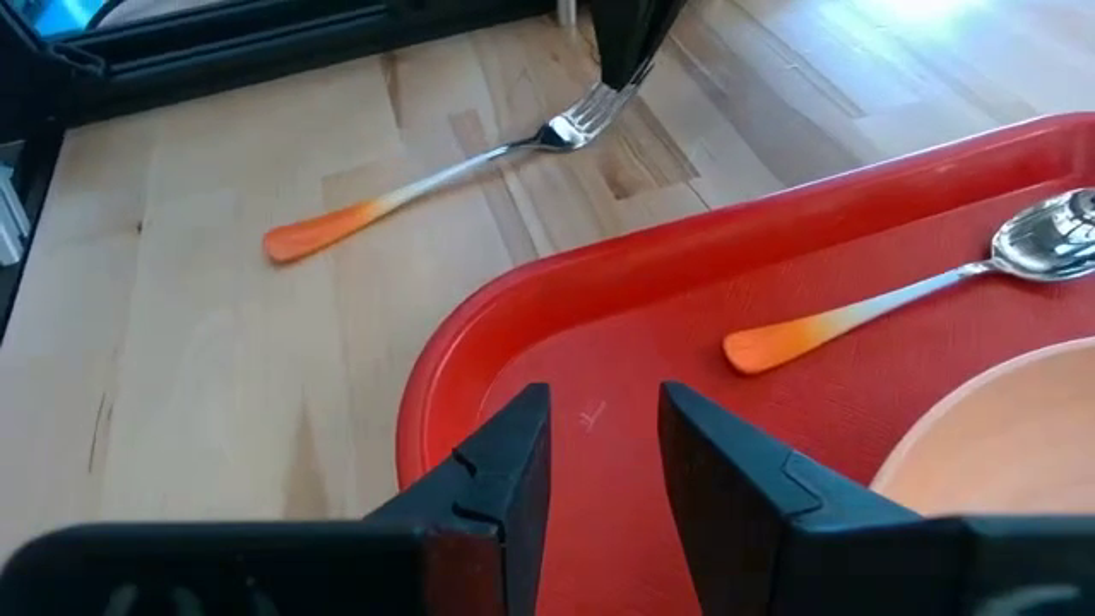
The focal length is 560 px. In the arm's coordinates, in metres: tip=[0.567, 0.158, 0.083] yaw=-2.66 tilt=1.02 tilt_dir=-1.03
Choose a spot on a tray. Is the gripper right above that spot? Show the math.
Tray: at (685, 274)
Where the gripper would land: (616, 529)
Error right in the picture ≈ 0.033 m
Error up in the picture ≈ 0.096 m
Picture right, in the arm's axes = (cos(yaw), sin(yaw)) = (cos(-2.66), sin(-2.66)) = (-0.886, -0.463)
Picture up, in the arm's axes = (-sin(yaw), cos(yaw)) = (0.463, -0.886)
Move = error right * picture right + error up * picture up = 0.033 * (-0.886, -0.463) + 0.096 * (0.463, -0.886) = (0.015, -0.100) m
New position = tip + move = (0.567, 0.158) + (0.015, -0.100) = (0.582, 0.058) m
Length of the move = sqrt(0.015^2 + (-0.100)^2) = 0.101 m
Lined up (within 0.02 m)? 0.101 >= 0.02, so no
